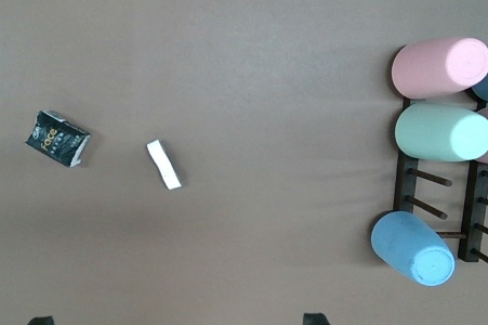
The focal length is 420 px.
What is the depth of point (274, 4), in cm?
56.6
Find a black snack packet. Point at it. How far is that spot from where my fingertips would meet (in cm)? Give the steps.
Where the fingertips would meet: pixel (180, 322), depth ≈ 16.4 cm
Black snack packet: pixel (57, 138), depth ≈ 57.6 cm
Forward = object depth − fingertip depth = 57.6 − 16.4 = 41.2 cm
Right of the fingertips ≈ -19.6 cm
Down from the fingertips ≈ -10.3 cm
Distance = √(forward² + right² + down²) = √(41.2² + (-19.6)² + (-10.3)²) = 46.8 cm
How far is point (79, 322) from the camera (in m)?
0.652
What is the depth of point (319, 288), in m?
0.639
